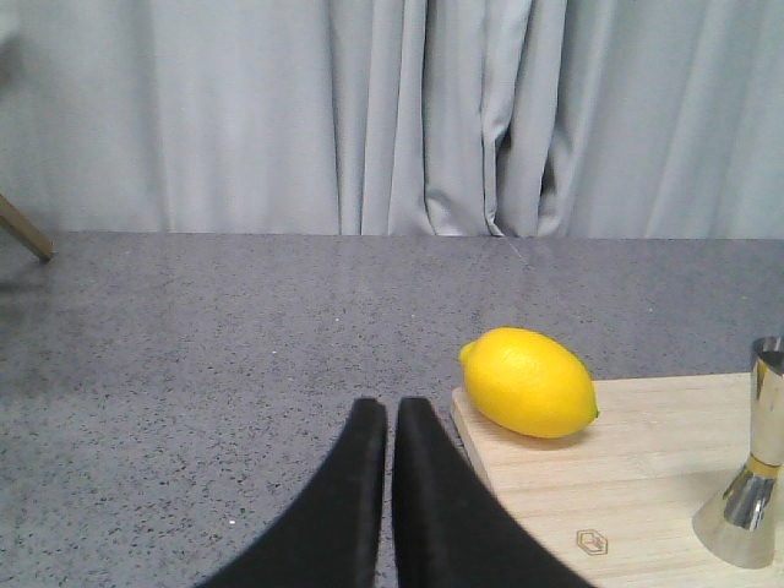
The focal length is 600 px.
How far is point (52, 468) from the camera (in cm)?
36.8
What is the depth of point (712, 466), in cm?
38.9
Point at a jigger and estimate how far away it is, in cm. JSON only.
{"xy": [756, 491], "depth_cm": 31.4}
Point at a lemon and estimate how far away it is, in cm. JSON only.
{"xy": [529, 381], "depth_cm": 36.8}
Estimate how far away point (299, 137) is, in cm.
67.1
